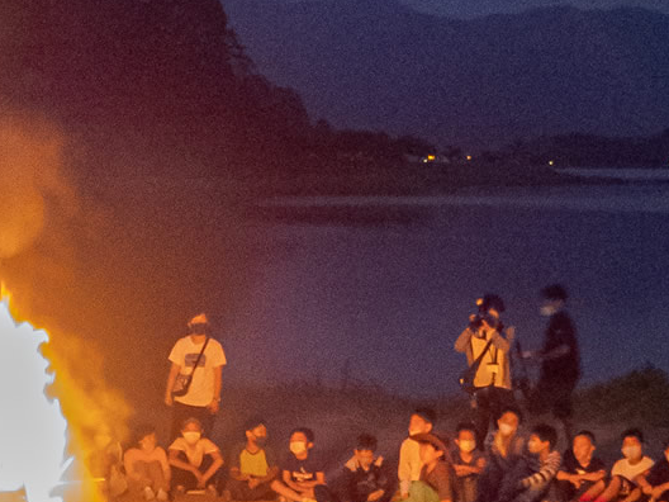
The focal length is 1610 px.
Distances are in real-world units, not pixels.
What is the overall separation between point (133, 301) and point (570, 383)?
26.3m

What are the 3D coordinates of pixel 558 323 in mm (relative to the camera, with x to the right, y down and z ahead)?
(1816, 607, 14100)

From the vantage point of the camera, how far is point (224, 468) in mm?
13260

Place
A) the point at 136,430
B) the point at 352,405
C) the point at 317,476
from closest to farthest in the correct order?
the point at 317,476, the point at 136,430, the point at 352,405

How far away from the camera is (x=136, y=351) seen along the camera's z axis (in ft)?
90.6

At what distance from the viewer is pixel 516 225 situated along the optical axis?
79.3 meters

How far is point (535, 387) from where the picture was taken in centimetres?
1438

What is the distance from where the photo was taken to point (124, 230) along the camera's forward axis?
71.7 meters

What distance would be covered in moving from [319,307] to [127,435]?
23.6 m

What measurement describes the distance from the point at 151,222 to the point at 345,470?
65.0 m

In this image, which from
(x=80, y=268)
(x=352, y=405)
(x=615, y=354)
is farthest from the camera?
(x=80, y=268)

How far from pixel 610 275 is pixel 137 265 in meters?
14.3

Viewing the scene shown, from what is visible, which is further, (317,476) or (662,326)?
(662,326)

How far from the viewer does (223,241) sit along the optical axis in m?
62.4

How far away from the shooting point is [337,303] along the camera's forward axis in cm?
3851

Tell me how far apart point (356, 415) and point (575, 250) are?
43673mm

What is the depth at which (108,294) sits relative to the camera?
4185 centimetres

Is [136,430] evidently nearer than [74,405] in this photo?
Yes

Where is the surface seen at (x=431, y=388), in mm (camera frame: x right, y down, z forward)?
(1330, 1970, 23845)

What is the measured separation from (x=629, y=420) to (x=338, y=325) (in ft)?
52.5

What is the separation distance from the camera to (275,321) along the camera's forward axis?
3457cm

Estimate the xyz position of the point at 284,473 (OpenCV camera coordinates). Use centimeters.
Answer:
(-41, 175, 1285)

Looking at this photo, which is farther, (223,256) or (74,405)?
(223,256)
